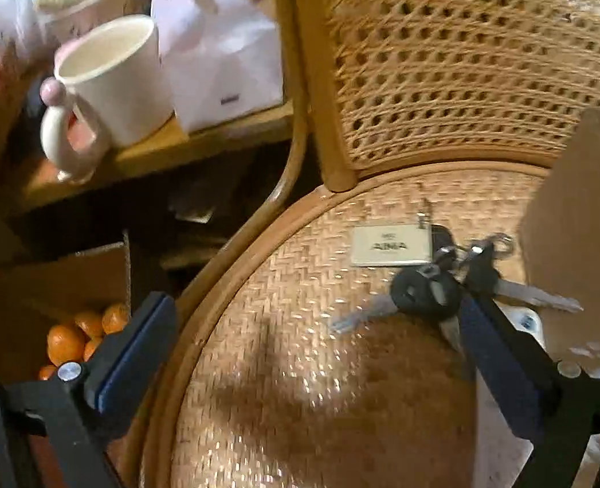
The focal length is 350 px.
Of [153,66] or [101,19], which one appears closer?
[153,66]

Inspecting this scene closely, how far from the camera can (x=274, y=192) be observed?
0.243 meters

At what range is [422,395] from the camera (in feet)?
0.566

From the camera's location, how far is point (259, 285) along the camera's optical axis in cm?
22.4

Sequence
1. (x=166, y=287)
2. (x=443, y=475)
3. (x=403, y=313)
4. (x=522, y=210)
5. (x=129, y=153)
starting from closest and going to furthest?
(x=443, y=475) < (x=403, y=313) < (x=522, y=210) < (x=129, y=153) < (x=166, y=287)

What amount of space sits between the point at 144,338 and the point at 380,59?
0.617ft

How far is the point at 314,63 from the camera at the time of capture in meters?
0.184

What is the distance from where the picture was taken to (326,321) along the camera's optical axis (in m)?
0.202

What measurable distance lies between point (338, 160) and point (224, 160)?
30.0cm

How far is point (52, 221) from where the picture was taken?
395 mm

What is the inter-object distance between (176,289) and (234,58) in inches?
14.55

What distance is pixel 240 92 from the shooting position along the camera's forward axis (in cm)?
26.4

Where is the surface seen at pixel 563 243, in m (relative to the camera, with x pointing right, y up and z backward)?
(0.144, -0.005, -0.156)

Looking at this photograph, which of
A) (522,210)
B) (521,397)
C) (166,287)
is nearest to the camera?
(521,397)

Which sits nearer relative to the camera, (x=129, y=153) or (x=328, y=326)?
(x=328, y=326)

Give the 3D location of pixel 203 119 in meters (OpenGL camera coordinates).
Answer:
(-0.081, 0.101, -0.272)

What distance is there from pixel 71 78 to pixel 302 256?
0.227 m

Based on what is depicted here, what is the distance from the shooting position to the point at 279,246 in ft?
0.786

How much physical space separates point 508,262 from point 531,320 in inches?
2.00

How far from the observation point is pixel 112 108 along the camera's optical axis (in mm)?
245

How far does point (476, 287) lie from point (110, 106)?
0.296 m

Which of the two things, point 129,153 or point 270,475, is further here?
point 129,153

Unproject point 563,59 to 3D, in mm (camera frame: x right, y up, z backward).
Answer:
(187, 124, -173)
